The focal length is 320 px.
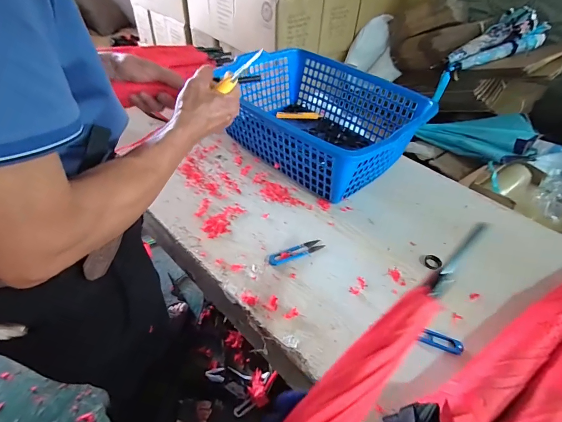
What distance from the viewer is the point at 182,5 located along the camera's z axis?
1689mm

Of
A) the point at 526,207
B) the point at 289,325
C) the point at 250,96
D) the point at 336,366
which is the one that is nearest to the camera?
the point at 336,366

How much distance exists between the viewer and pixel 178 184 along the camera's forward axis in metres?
0.725

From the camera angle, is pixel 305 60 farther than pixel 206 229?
Yes

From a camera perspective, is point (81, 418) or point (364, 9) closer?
point (81, 418)

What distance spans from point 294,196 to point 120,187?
1.468ft

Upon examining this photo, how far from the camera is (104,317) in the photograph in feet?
1.496

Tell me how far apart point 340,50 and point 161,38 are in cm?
118.1

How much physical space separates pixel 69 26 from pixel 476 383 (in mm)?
585

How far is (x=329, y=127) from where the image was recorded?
912mm

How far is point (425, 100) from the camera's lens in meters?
0.747

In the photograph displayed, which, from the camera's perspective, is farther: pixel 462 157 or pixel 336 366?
pixel 462 157

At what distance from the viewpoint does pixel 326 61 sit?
35.37 inches

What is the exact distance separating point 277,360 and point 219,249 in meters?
0.220

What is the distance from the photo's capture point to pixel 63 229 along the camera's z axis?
26.9 centimetres

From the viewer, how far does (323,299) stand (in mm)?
547

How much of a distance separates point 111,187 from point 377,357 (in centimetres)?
30.0

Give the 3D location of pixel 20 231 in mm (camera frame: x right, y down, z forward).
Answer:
(-194, 15, 242)

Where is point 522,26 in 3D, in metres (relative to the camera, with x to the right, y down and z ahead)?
(1.046, -0.798, 1.403)

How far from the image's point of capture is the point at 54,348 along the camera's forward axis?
1.370 feet

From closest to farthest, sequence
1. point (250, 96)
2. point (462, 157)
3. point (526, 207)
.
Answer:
point (250, 96), point (526, 207), point (462, 157)

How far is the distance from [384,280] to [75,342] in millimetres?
484

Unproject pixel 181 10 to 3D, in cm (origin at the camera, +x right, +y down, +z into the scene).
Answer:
(-53.0, -106.4, 172.4)
